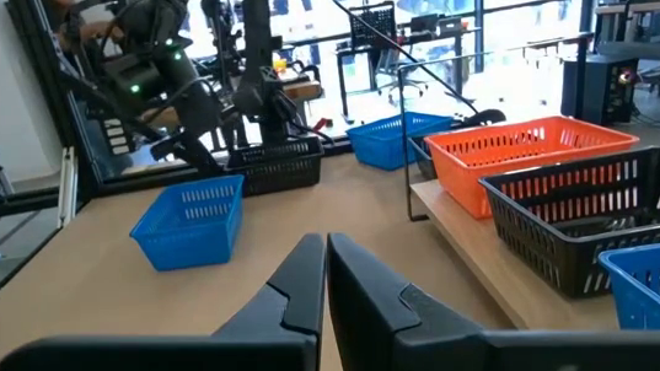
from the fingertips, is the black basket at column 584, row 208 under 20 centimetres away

No

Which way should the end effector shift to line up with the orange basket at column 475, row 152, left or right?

right

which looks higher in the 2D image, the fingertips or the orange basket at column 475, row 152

The orange basket at column 475, row 152

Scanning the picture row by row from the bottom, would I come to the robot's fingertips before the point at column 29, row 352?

No

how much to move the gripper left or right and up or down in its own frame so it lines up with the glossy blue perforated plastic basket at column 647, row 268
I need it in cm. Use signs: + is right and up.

+19.0, -6.6

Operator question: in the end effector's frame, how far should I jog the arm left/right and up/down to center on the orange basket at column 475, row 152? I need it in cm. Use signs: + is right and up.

+21.0, -7.4

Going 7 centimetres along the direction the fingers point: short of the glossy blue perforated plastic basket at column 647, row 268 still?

Yes

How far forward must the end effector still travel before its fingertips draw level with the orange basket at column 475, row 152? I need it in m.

0.383

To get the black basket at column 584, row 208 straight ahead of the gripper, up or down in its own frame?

down

